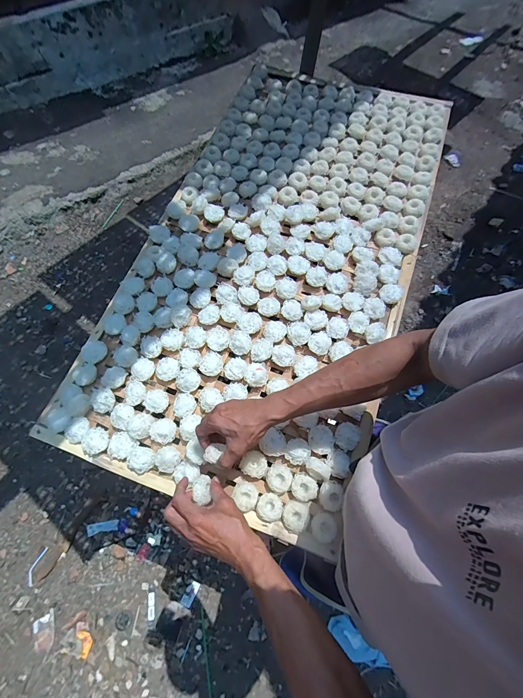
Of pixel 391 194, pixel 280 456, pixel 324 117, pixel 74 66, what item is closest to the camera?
pixel 280 456

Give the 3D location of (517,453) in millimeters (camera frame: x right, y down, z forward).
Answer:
(175, 72, 210)

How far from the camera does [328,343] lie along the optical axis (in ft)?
1.988

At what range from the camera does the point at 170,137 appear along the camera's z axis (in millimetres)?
1770

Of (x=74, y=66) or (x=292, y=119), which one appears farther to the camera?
(x=74, y=66)

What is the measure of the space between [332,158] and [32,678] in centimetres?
175.4

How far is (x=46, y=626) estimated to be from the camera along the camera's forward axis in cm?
100.5

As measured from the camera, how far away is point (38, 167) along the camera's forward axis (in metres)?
1.588

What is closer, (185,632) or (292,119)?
(292,119)

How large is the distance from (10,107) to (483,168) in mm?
2578

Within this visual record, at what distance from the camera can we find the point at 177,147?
5.777ft

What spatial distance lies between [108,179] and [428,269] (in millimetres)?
1743

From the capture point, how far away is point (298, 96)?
82.6cm

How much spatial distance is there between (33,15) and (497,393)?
237.2cm

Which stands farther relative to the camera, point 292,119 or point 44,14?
point 44,14

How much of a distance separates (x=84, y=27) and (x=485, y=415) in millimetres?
2433

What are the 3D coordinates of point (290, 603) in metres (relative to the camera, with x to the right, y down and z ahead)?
(0.034, 0.302, 0.365)

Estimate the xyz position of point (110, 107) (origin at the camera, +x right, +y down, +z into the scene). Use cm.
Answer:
(-88.2, -141.3, 179.9)

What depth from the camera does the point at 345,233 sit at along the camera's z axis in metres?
0.687

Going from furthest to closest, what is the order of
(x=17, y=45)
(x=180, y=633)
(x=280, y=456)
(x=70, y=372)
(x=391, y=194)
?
1. (x=17, y=45)
2. (x=180, y=633)
3. (x=391, y=194)
4. (x=70, y=372)
5. (x=280, y=456)

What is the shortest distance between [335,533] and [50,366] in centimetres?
136.9

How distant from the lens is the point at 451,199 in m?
1.619

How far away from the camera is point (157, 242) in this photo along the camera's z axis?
70.4cm
